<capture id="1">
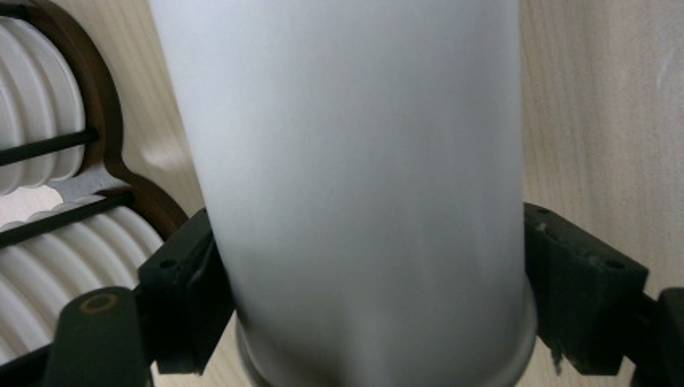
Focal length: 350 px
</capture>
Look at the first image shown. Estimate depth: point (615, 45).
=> around 4.1 in
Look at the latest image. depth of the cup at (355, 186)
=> around 1.8 in
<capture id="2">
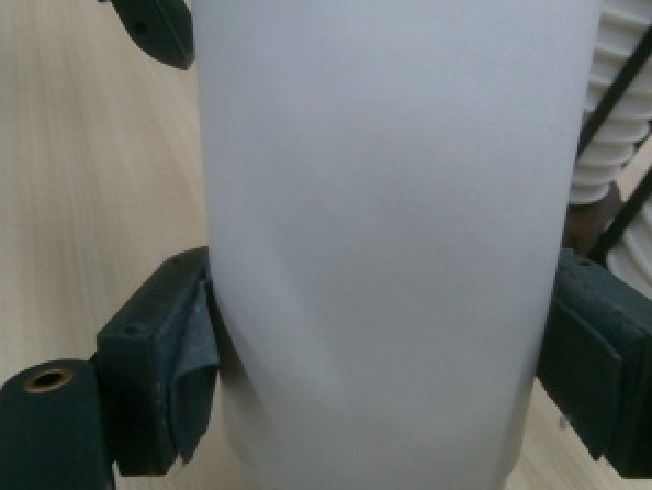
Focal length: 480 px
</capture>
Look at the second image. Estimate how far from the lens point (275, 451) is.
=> around 3.0 in
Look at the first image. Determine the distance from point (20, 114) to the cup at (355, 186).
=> around 7.1 in
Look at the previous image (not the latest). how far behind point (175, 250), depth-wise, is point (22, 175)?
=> around 3.9 in
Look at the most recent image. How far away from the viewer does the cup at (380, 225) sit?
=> around 2.3 in
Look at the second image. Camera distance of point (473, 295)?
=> around 2.5 in
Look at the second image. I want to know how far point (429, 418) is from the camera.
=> around 2.8 in
